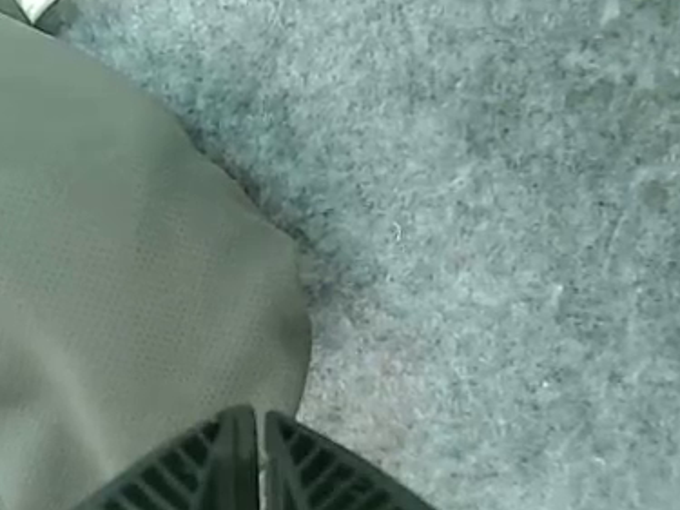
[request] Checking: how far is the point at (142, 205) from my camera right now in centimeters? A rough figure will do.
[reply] 17 cm
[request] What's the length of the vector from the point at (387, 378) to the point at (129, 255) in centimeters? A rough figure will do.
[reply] 9 cm
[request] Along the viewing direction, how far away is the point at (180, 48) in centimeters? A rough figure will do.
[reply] 22 cm
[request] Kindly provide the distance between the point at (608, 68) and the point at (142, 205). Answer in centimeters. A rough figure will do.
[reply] 12 cm
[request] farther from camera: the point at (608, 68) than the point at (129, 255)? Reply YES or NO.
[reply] YES
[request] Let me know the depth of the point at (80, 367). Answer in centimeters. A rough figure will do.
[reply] 17 cm
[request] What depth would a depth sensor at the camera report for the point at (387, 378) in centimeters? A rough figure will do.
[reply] 23 cm
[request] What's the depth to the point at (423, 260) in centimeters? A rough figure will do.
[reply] 23 cm
